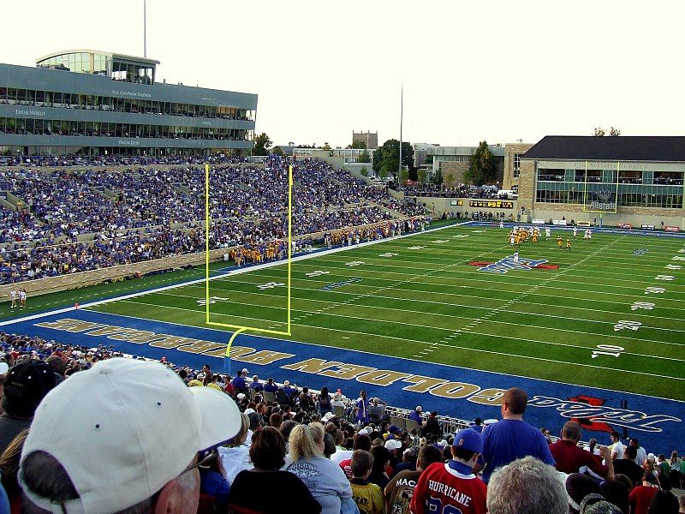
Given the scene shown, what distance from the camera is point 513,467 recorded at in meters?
2.17

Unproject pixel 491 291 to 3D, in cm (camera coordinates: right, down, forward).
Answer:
(528, 123, 2605)

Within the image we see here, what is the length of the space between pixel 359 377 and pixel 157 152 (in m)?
34.8

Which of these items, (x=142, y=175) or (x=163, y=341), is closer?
(x=163, y=341)

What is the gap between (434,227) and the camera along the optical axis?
159 feet

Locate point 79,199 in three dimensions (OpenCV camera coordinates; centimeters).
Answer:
(-1226, -269, 3428)

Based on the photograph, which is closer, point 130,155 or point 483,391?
point 483,391

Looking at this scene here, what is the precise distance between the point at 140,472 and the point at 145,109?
46.9 m

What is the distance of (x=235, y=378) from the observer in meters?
14.1

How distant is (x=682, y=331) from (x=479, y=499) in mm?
19084

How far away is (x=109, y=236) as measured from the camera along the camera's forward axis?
31469 millimetres

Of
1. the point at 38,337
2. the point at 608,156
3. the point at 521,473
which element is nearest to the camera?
the point at 521,473

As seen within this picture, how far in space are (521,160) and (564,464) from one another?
54.0 m

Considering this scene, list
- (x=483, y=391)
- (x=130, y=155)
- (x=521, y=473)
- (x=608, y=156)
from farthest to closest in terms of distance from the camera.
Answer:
(x=608, y=156)
(x=130, y=155)
(x=483, y=391)
(x=521, y=473)

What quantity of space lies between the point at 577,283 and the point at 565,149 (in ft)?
107

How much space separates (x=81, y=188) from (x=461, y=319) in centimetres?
2246

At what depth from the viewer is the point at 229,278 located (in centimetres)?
2862

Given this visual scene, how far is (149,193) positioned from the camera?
127 ft

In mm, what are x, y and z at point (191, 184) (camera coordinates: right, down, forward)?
(-8696, -4163, 42375)

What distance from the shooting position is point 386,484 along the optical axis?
5.63 m

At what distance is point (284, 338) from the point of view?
774 inches

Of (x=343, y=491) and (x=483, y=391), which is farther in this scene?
(x=483, y=391)

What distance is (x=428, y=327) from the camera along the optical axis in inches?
821
